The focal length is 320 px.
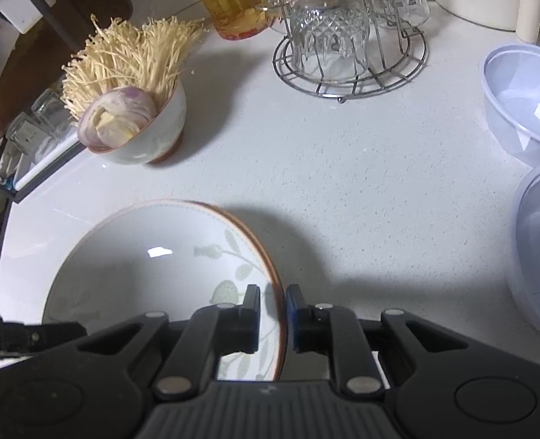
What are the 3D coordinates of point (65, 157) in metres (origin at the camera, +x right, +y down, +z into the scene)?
(-0.313, -0.093, 0.416)

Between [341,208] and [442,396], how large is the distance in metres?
0.194

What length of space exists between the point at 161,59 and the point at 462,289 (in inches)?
12.41

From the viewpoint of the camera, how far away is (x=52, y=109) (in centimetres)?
40.4

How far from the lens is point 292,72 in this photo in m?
0.314

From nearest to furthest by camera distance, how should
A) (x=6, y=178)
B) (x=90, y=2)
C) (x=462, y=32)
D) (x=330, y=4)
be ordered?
(x=330, y=4)
(x=462, y=32)
(x=90, y=2)
(x=6, y=178)

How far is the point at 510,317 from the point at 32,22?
1.747ft

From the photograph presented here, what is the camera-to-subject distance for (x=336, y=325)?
0.085m

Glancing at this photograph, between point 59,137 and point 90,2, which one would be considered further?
point 59,137

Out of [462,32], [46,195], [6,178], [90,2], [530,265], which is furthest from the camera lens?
[6,178]

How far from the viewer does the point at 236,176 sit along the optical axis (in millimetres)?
286

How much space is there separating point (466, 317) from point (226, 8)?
43.2 centimetres

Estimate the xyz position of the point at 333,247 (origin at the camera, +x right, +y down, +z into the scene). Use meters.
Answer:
(0.045, 0.020, 0.226)

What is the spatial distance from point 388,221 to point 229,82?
0.819 ft

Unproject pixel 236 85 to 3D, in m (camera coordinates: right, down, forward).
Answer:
(-0.038, -0.154, 0.348)

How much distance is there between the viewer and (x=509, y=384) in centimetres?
4.6

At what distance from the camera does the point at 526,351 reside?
0.145m

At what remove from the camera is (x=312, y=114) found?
289 mm

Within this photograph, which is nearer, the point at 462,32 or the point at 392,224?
the point at 392,224

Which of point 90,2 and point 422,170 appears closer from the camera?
point 422,170

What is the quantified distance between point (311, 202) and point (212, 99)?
0.191 meters

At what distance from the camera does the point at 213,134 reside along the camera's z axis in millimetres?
322

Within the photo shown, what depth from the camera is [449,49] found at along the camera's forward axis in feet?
0.884
